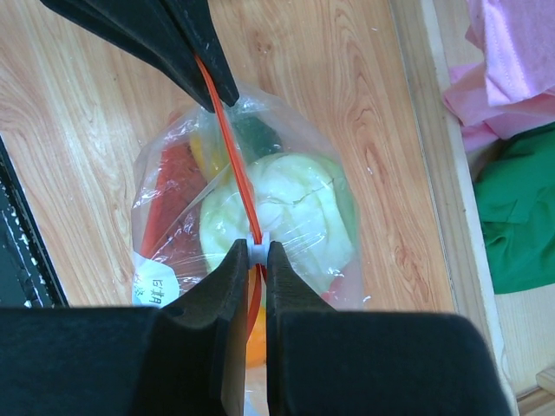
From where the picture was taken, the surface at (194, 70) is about 13 centimeters away.
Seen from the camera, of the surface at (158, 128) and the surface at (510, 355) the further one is the surface at (510, 355).
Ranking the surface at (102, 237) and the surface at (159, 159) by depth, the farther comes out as the surface at (102, 237).
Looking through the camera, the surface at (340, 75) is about 38 centimeters away.
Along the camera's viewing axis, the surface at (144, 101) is 34 centimeters out.
